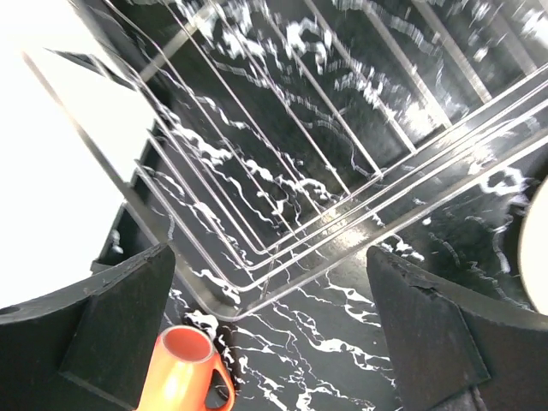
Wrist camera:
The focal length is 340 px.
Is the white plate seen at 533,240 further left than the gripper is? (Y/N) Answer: N
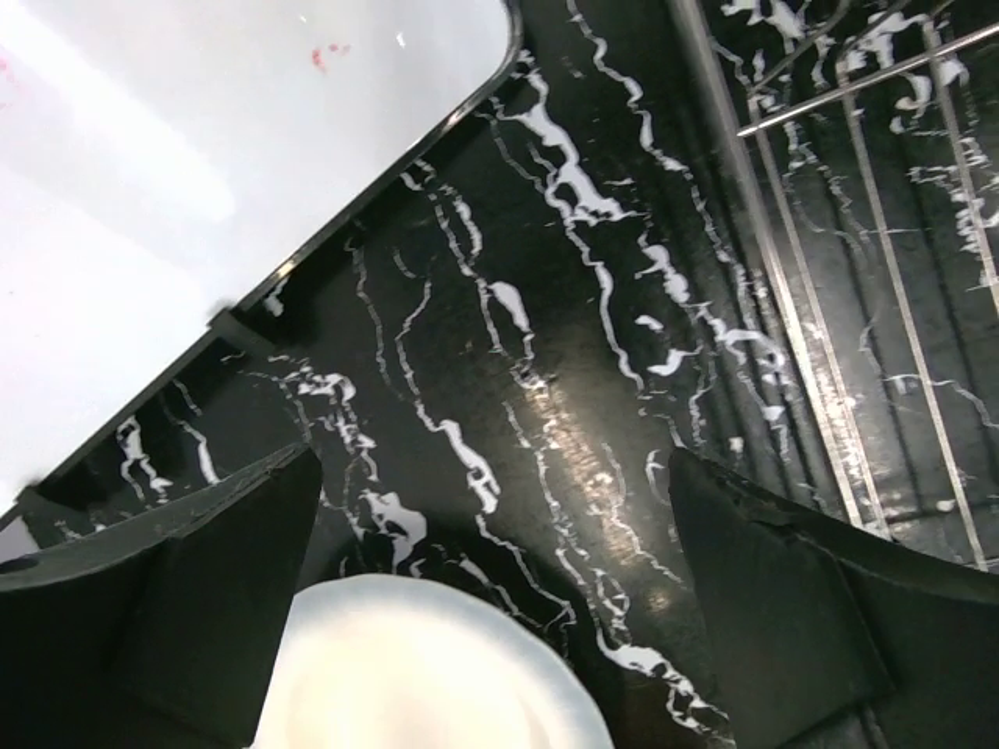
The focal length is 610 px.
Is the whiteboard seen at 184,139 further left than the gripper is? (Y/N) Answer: Y
